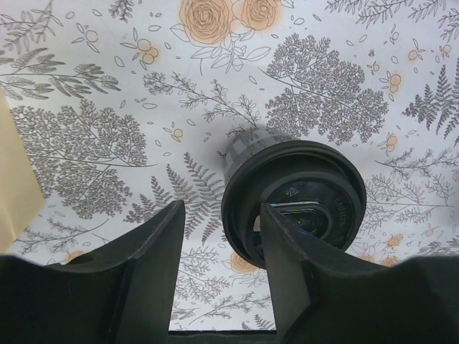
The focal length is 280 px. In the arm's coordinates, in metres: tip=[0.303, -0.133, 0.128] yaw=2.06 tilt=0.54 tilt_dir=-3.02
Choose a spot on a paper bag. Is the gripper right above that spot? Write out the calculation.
Paper bag: at (21, 197)
Where the gripper would land: (220, 207)
Error right in the image ≈ -0.138 m
Error up in the image ≈ -0.023 m, ignoring height (the point only appears above the landing spot because of the viewpoint)
Image right, in the arm's axes = (cos(yaw), sin(yaw)) = (cos(2.06), sin(2.06)) = (-0.470, 0.883)
Image up, in the arm's axes = (-sin(yaw), cos(yaw)) = (-0.883, -0.470)
Move = error right · image right + error up · image up = -0.138 · (-0.470, 0.883) + (-0.023) · (-0.883, -0.470) = (0.085, -0.111) m
Goal = tip + move = (0.303, -0.133) + (0.085, -0.111) = (0.388, -0.244) m
Distance to move = √(0.085² + (-0.111)²) = 0.140 m
Lined up (within 0.02 m)? 0.140 ≥ 0.02, so no
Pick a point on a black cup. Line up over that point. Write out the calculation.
Black cup: at (305, 178)
Where the gripper would land: (220, 207)
Error right in the image ≈ 0.039 m
Error up in the image ≈ 0.020 m
Image right, in the arm's axes = (cos(yaw), sin(yaw)) = (cos(2.06), sin(2.06)) = (-0.470, 0.883)
Image up, in the arm's axes = (-sin(yaw), cos(yaw)) = (-0.883, -0.470)
Move = error right · image right + error up · image up = 0.039 · (-0.470, 0.883) + 0.020 · (-0.883, -0.470) = (-0.036, 0.025) m
Goal = tip + move = (0.303, -0.133) + (-0.036, 0.025) = (0.267, -0.108) m
Distance to move = √((-0.036)² + 0.025²) = 0.044 m
Lined up before the move (within 0.02 m)? 0.044 ≥ 0.02, so no
